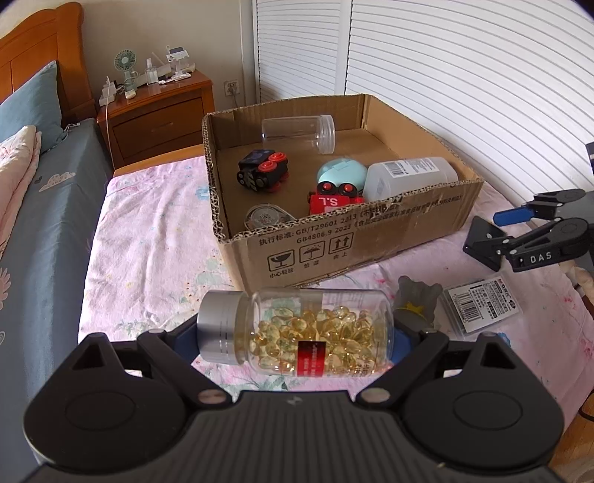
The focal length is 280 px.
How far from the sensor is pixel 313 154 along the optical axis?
35.4cm

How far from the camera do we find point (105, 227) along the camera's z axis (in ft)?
0.951

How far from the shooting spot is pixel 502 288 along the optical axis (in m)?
0.221

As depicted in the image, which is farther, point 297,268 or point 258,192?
point 258,192

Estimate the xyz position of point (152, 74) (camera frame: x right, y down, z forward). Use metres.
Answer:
(-0.618, -0.767, 0.912)

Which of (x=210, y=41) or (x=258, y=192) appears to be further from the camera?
(x=210, y=41)

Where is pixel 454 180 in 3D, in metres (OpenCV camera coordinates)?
(0.152, -0.066, 0.223)

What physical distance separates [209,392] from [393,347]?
0.084m

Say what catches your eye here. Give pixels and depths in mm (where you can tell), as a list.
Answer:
- labelled flat pack (483,305): 211 mm
- cardboard box (334,242): 208 mm
- clear jar (297,131)
- white bottle (408,176): 220 mm
- red toy car (334,198): 249 mm
- black toy car (261,171): 272 mm

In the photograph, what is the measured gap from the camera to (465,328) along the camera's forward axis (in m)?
0.198

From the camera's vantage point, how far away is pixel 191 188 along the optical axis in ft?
1.093

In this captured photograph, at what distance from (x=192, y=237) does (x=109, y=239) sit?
0.372 ft

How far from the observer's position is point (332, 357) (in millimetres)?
113

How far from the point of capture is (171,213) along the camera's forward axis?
30.5 centimetres

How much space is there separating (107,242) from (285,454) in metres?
0.322

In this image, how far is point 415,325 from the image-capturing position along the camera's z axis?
110 millimetres

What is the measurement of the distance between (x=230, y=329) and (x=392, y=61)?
706 millimetres

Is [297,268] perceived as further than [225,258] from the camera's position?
Yes
